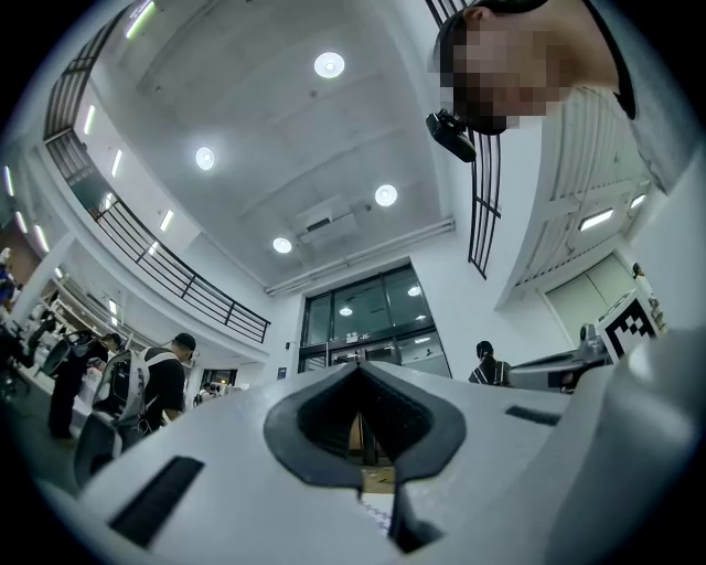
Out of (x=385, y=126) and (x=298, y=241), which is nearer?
(x=385, y=126)

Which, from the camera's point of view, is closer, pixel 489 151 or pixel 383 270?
pixel 489 151

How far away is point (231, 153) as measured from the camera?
8.252ft

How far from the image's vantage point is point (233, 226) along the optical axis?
3625mm

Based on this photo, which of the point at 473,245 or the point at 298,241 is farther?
the point at 298,241

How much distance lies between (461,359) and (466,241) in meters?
2.456

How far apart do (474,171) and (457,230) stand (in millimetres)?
1907

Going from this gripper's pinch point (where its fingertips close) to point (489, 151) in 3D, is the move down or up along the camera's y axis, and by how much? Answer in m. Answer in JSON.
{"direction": "up", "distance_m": 1.653}

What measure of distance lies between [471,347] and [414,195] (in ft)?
11.617

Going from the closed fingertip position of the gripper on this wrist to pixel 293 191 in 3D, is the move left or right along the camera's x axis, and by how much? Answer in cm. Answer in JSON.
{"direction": "left", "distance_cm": 137.8}

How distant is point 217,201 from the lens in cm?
308.1

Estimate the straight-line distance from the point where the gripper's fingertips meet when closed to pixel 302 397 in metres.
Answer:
0.055

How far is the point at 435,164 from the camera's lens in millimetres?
2778

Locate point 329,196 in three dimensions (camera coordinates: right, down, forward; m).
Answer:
(-0.590, -1.978, 3.638)

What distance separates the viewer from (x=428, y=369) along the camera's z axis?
3081mm

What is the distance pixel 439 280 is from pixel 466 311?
870 mm

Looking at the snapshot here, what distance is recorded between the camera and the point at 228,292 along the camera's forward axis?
375.1cm

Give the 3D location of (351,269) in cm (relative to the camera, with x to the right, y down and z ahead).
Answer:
(-9.1, -33.3, 458.0)

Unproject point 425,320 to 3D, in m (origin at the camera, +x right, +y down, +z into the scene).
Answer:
(1.537, 0.844, 3.455)

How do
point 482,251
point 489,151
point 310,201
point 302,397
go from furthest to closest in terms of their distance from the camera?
point 310,201 → point 482,251 → point 489,151 → point 302,397

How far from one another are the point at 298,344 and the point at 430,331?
130.48 inches

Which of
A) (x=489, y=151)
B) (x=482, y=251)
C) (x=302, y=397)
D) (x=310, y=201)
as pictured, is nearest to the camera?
(x=302, y=397)

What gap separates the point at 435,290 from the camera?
337.6cm

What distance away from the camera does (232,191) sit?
10.015 feet

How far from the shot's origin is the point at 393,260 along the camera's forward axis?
13.870 ft

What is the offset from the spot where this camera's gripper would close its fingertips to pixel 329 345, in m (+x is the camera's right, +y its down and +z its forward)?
(-0.650, 1.569, 3.957)

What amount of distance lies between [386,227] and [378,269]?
115.5 cm
